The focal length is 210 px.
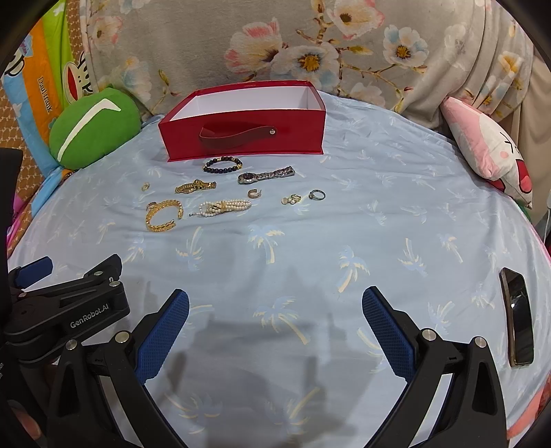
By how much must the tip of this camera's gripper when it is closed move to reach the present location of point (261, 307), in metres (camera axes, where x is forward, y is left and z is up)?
(0.059, 0.016, -0.034)

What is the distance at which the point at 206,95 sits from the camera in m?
0.49

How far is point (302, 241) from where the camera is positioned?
24.4 centimetres

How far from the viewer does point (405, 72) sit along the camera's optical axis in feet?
1.47

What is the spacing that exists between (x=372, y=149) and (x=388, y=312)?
1.440ft

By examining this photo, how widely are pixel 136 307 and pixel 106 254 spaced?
111mm

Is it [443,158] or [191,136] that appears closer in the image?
[191,136]

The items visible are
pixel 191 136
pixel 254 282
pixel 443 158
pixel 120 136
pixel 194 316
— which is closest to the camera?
pixel 194 316

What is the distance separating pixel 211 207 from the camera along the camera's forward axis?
0.27 metres

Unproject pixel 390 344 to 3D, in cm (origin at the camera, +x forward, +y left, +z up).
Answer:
(7.3, -4.9, -4.9)

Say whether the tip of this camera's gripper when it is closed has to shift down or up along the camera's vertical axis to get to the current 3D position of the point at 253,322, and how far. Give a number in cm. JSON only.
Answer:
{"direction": "down", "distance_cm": 4.5}

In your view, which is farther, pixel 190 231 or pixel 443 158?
pixel 443 158

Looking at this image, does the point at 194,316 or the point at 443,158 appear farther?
the point at 443,158

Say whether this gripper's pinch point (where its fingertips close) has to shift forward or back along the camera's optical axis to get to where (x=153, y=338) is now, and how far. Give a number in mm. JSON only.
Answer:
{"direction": "back", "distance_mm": 62}

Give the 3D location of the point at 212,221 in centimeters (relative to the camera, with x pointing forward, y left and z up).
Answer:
(26.8, 8.3, 1.3)

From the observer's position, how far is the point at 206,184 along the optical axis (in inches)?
12.66

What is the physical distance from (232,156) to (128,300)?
30.2 cm

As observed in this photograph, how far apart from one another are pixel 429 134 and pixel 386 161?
30.8 centimetres

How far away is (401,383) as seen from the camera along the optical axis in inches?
5.03

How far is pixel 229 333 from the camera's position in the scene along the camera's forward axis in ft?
0.56

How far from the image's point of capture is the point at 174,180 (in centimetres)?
33.8

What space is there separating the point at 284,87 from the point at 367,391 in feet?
2.08

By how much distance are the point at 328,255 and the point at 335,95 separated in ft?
2.03

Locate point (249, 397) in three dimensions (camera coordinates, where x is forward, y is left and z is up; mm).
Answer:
(132, 22, -131)

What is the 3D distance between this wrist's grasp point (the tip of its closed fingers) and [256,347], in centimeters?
7.2

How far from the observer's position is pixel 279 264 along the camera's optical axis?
222mm

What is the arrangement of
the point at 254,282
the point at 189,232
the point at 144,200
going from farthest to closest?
the point at 144,200, the point at 189,232, the point at 254,282
